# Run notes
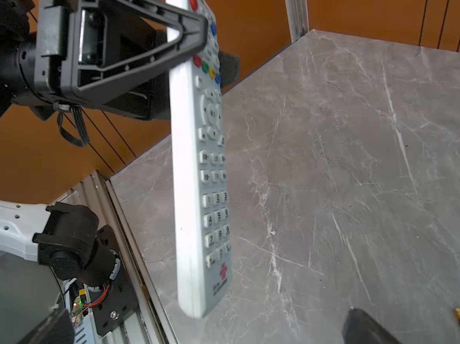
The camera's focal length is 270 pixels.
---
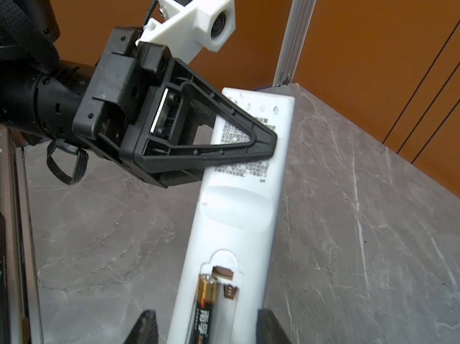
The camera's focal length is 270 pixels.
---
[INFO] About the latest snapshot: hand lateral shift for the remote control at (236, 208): 1.6 cm to the right
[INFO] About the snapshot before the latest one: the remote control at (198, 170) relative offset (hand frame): 0.6 cm to the left; 2.1 cm up; 7.1 cm forward
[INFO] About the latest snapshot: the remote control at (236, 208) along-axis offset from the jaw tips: 7.0 cm
